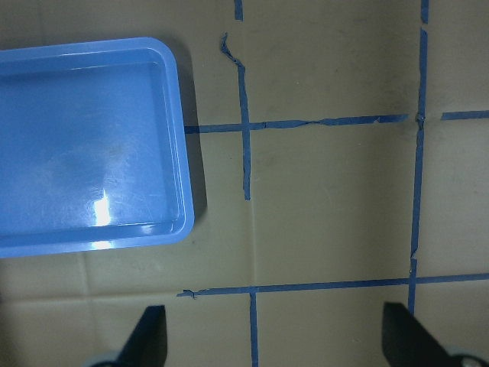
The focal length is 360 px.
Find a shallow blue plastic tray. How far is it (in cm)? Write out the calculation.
Position in the image: (94, 166)
Endpoints: (80, 43), (97, 248)
Size in the image = √((97 − 80)² + (248 − 43)²) = 206 px
Real size ≈ 26.2 cm
Depth = focal length × real size ÷ size in the image = 360 × 26.2 ÷ 206 = 45.8 cm
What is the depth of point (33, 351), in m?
0.547
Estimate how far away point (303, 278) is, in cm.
52.4
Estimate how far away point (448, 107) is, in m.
0.476
